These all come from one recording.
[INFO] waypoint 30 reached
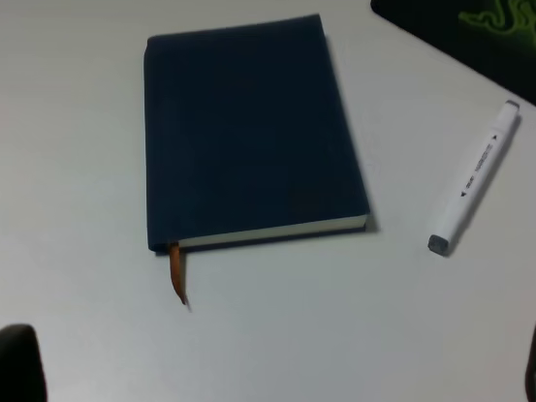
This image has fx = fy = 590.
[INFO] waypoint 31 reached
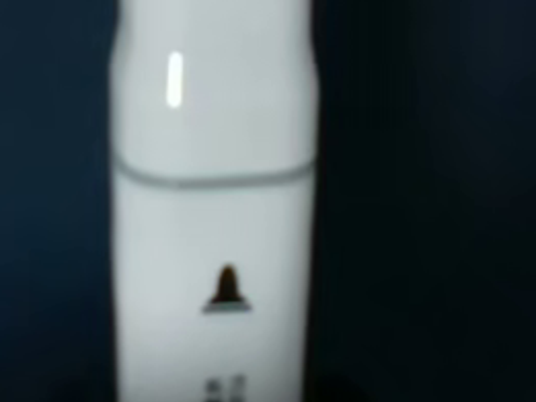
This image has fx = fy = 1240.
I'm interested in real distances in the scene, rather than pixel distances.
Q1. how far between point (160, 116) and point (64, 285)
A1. 7.8 cm

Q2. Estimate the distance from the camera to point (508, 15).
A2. 15.8 cm

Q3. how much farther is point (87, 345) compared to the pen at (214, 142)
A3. 7.6 cm

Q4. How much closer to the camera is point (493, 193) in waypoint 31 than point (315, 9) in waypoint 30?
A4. 40.0 cm

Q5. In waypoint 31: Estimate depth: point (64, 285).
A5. 16.5 cm

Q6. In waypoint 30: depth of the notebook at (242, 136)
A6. 45.0 cm

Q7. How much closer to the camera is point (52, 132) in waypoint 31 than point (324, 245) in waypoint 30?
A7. 25.9 cm

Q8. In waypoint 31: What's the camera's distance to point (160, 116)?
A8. 9.1 cm

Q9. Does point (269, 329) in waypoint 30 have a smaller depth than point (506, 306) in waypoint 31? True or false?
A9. False

